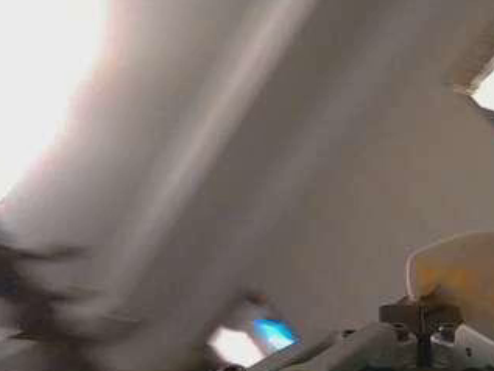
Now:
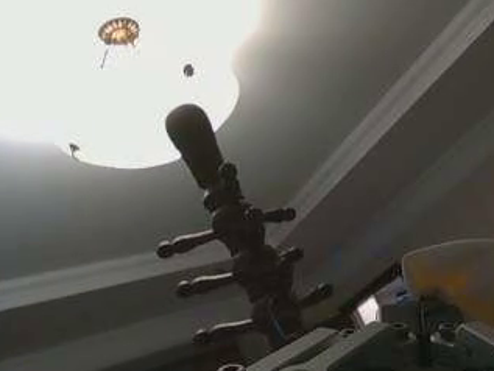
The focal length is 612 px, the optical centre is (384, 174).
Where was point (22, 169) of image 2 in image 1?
out of view
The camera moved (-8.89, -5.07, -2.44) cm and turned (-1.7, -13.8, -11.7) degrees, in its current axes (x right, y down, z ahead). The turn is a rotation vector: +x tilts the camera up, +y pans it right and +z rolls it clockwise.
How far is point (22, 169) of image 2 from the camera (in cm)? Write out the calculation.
In image 1: out of view, so can't triangulate
Depth by eye ≈ 247.5 cm
